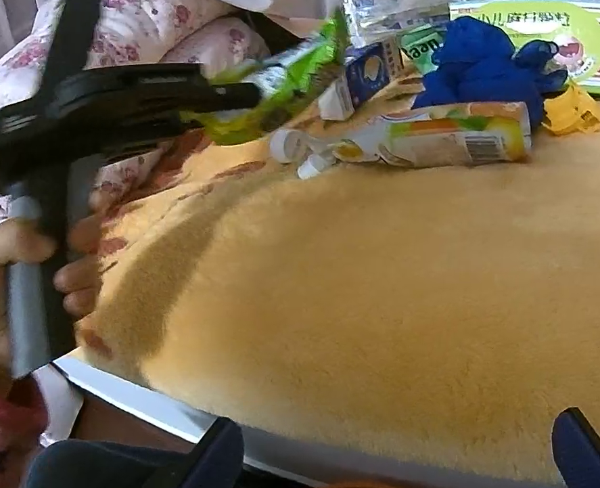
the wrapper near 293,75 distance from the yellow floral blanket near 463,278: 18.6 centimeters
the surface at 389,126 depth (from camera): 24.3 centimeters
which farther the blue cloth near 483,61 vs the yellow floral blanket near 463,278: the blue cloth
nearer the camera, the wrapper near 293,75 or the orange juice pouch near 449,139: the orange juice pouch
nearest to cam (the surface at 379,38|the green box near 557,34): the green box near 557,34
nearer to lens (the surface at 542,449 / the surface at 500,218): the surface at 542,449
